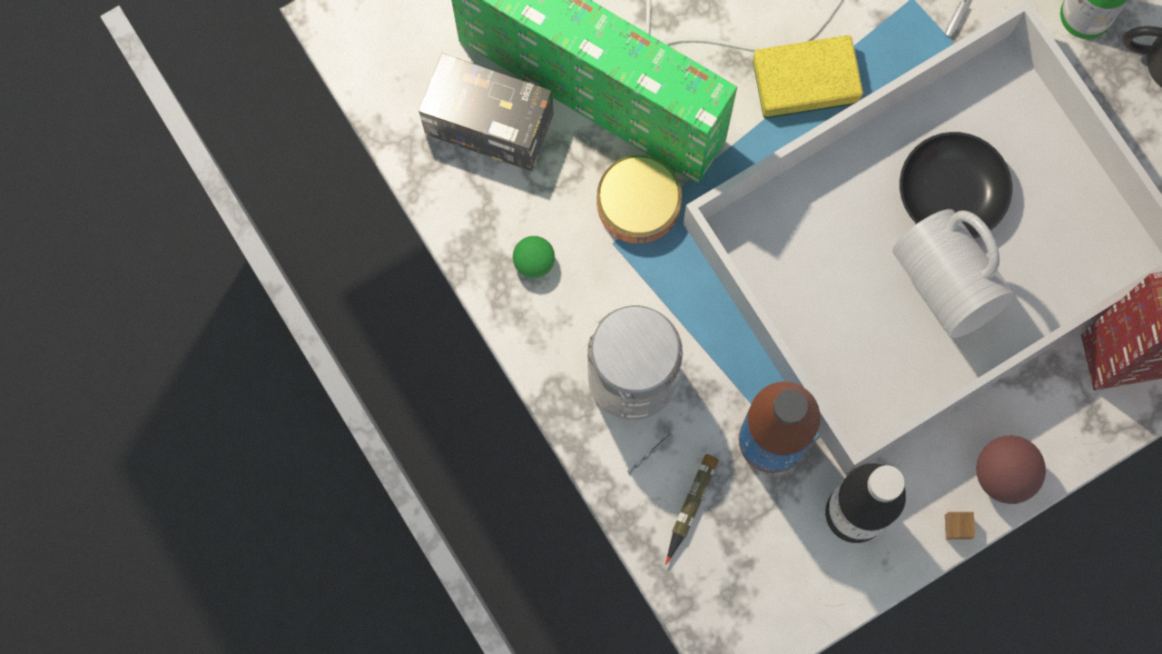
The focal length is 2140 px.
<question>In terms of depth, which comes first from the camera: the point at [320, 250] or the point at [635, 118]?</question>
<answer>The point at [635, 118]</answer>
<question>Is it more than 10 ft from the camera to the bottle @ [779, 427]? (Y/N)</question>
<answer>N</answer>
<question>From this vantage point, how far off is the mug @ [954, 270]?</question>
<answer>6.7 ft</answer>
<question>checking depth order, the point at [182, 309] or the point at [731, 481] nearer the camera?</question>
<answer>The point at [731, 481]</answer>
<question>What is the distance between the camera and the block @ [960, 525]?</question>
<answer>6.8 ft</answer>
